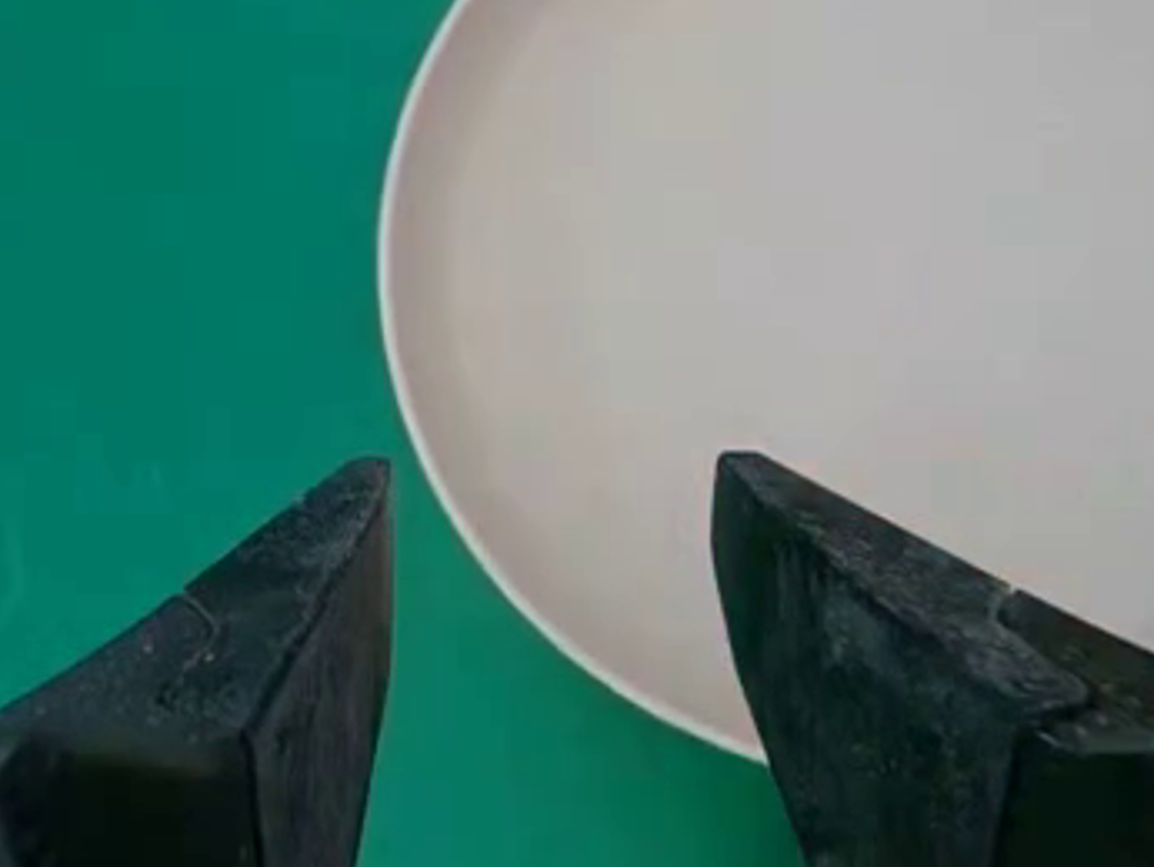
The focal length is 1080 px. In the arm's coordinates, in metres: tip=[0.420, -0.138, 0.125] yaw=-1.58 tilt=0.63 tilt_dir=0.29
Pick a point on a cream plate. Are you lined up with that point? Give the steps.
Cream plate: pixel (952, 215)
Spot straight below the gripper: (624, 554)
Gap right in the picture ≈ 0.066 m
Gap up in the picture ≈ 0.066 m
Picture right, in the arm's axes = (cos(yaw), sin(yaw)) = (cos(-1.58), sin(-1.58)) = (-0.009, -1.000)
Picture up, in the arm's axes = (-sin(yaw), cos(yaw)) = (1.000, -0.009)
Move = gap right × picture right + gap up × picture up = 0.066 × (-0.009, -1.000) + 0.066 × (1.000, -0.009) = (0.065, -0.067) m
Target = tip + move = (0.420, -0.138) + (0.065, -0.067) = (0.485, -0.205) m
Distance to move = √(0.065² + (-0.067)²) = 0.093 m
Lined up (within 0.02 m)? 0.093 ≥ 0.02, so no
